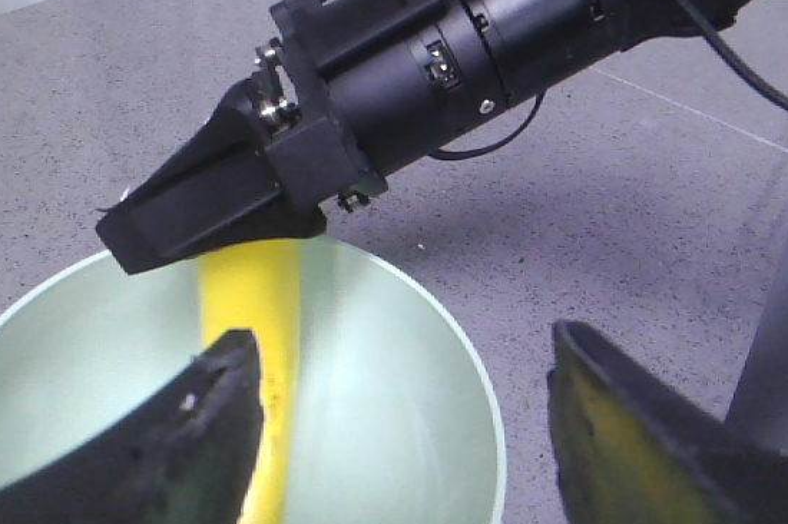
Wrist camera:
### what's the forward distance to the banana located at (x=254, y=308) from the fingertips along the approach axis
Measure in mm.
160 mm

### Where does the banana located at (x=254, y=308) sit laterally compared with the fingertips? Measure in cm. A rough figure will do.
6 cm left

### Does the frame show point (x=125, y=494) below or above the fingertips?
below

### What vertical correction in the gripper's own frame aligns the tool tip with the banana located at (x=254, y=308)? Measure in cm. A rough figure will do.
7 cm down

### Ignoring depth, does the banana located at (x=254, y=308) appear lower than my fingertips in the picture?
no

